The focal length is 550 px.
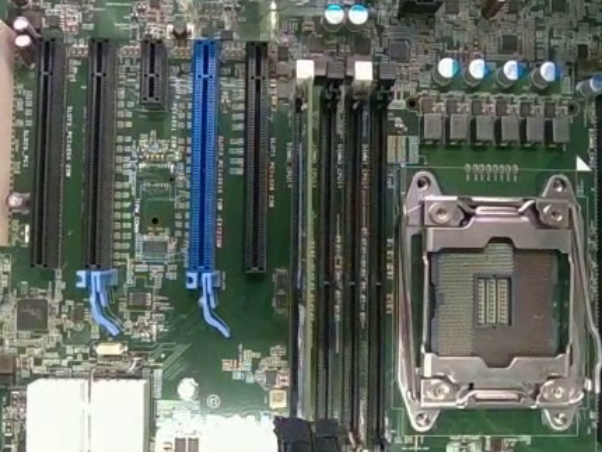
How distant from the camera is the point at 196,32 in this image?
22.4cm

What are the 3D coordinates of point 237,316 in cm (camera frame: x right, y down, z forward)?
(-2.5, 3.6, 21.8)

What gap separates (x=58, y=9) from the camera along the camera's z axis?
22.0 cm

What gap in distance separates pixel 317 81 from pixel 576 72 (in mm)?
109

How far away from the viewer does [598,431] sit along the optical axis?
0.736 ft

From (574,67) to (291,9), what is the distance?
120mm

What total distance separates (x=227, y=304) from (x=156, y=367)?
3.7cm

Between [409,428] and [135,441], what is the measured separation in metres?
0.11

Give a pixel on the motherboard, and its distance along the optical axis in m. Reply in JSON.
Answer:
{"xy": [158, 226], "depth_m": 0.218}

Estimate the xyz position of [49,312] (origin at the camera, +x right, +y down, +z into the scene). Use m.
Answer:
(-0.100, 0.034, 0.214)

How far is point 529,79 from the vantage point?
231 mm

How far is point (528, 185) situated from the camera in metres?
0.23

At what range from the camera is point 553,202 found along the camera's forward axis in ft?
0.74

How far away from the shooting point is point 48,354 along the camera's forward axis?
21.3 cm

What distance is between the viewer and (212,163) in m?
0.22
